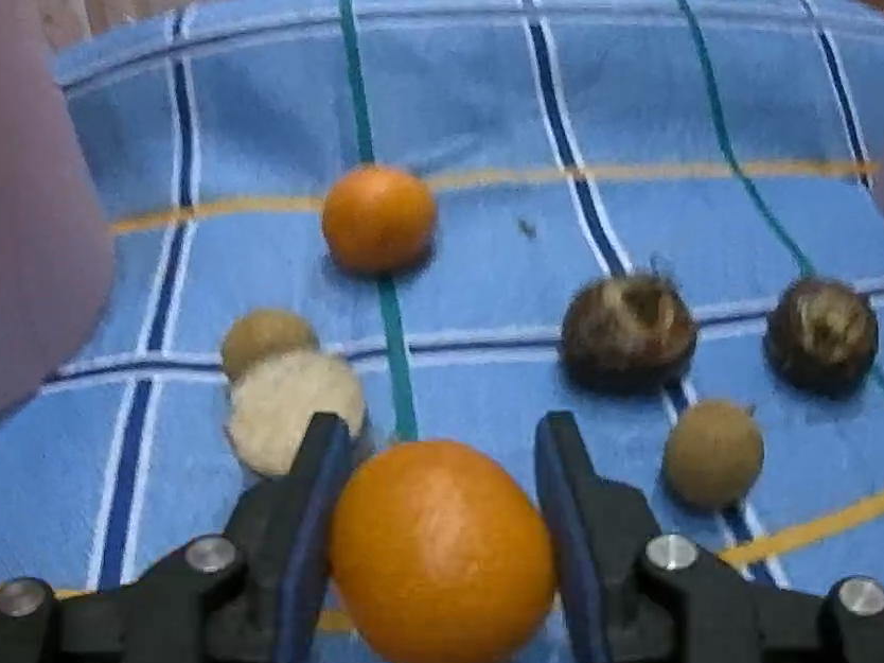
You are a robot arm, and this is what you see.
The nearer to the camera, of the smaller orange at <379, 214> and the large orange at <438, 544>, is the large orange.
